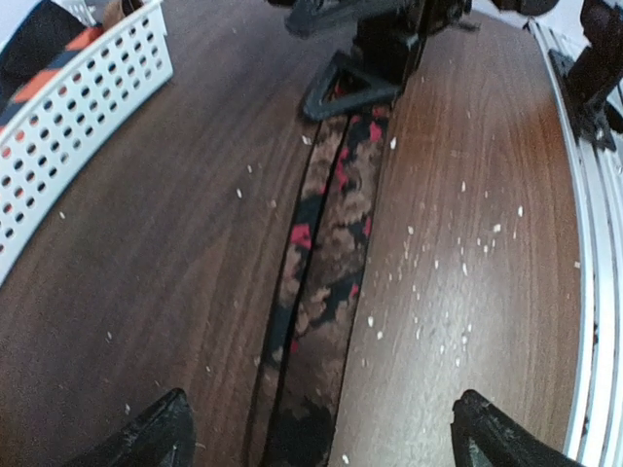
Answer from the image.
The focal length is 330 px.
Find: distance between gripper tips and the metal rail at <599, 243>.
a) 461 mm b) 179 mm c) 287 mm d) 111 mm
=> c
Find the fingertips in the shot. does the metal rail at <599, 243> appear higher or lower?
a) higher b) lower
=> a
